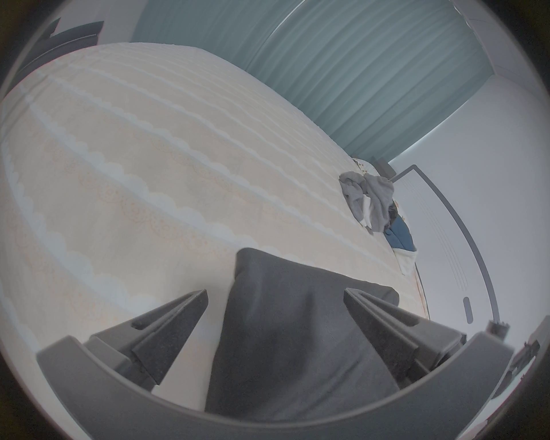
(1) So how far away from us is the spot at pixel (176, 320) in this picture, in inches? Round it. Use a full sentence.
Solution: The spot at pixel (176, 320) is at a depth of 2 inches.
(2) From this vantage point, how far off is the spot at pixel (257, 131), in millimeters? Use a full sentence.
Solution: The spot at pixel (257, 131) has a depth from the camera of 276 millimeters.
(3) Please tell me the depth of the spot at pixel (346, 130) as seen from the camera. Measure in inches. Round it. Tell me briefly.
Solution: The depth of the spot at pixel (346, 130) is 48 inches.
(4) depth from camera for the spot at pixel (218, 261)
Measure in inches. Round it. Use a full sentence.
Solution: The distance between the lens and the spot at pixel (218, 261) is 5 inches.
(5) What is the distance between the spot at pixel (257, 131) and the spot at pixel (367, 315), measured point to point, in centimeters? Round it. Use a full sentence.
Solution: A string stretched from the spot at pixel (257, 131) to the spot at pixel (367, 315) would measure 33 centimeters.
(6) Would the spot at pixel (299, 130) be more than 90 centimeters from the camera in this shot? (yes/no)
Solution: No
